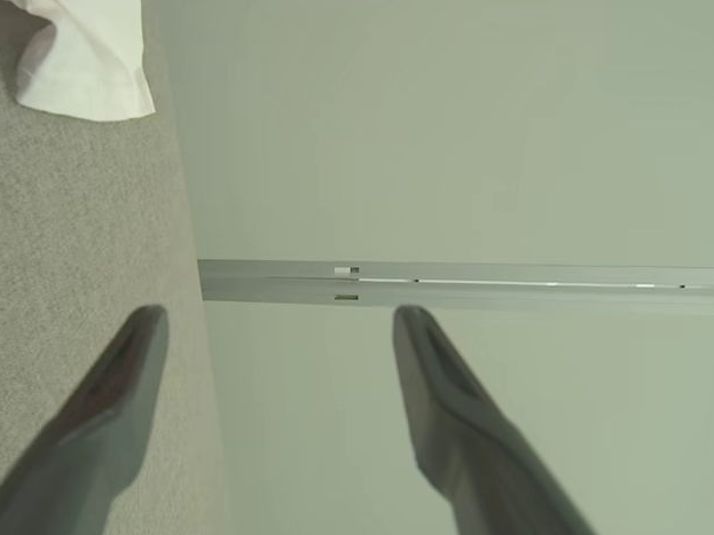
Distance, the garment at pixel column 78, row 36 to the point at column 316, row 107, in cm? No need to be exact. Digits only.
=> 53
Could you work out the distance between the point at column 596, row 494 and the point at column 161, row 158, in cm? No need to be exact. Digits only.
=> 90
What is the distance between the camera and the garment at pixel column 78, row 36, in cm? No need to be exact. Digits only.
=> 19
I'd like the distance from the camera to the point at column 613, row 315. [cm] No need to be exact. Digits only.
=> 83
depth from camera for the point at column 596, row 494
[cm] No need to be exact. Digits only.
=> 95
